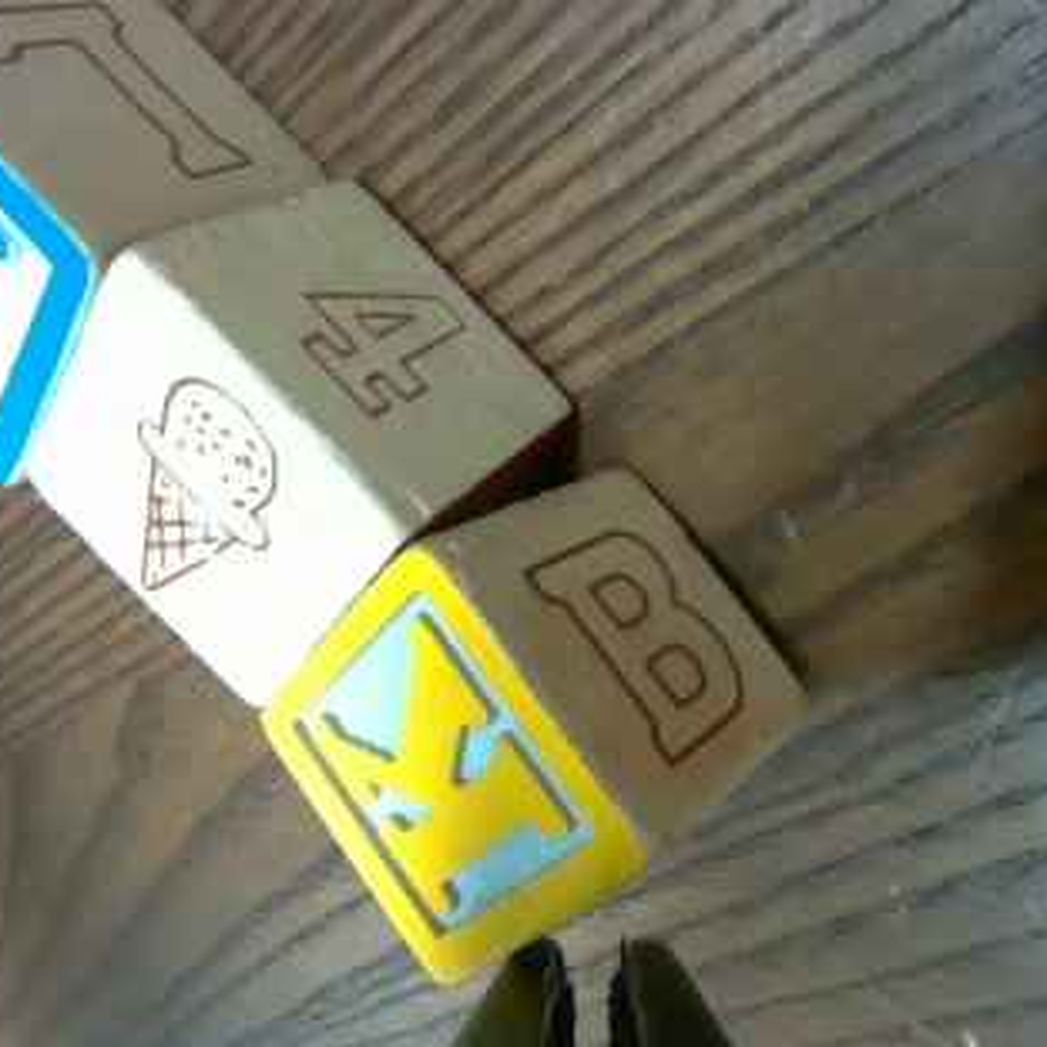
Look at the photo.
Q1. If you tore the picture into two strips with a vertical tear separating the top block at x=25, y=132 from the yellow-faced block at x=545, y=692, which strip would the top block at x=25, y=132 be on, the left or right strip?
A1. left

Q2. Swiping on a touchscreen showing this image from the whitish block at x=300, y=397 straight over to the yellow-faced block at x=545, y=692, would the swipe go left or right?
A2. right

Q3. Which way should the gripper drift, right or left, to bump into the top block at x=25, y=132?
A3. left

